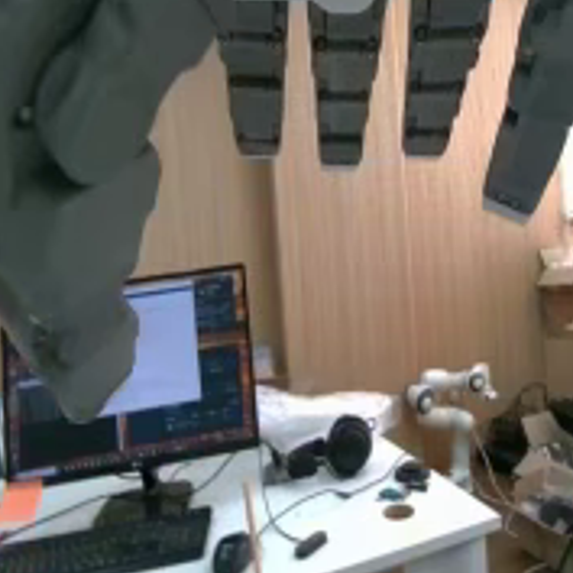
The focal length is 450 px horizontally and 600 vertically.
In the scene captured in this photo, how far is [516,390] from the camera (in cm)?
291.2

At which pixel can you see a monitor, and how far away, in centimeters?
(212,331), 102.1 centimeters

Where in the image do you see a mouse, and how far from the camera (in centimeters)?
(231, 558), 70.2 centimeters

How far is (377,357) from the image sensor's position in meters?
2.634

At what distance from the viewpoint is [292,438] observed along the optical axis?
1093 millimetres

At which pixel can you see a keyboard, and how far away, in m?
[72,564], 0.793 m

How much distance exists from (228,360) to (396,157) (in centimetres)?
205.0

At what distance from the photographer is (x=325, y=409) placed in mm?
1115

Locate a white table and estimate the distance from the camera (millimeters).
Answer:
(422, 526), 758 millimeters

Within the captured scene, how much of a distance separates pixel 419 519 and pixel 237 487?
0.436m

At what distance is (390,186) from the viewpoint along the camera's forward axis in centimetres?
271.9

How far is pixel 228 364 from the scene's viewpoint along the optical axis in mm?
1013

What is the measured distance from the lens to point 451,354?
2.792m

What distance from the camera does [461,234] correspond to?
285.0 centimetres

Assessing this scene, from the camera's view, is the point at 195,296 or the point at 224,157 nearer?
the point at 195,296

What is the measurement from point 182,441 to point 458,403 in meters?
2.295

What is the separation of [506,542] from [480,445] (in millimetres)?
752

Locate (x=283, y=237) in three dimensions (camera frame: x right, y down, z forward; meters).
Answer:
(-0.015, -0.205, 2.539)

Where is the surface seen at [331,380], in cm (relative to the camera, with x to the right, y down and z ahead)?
(26.5, 41.2, 255.4)

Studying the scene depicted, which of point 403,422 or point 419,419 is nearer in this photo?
point 419,419

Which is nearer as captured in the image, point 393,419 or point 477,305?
point 393,419
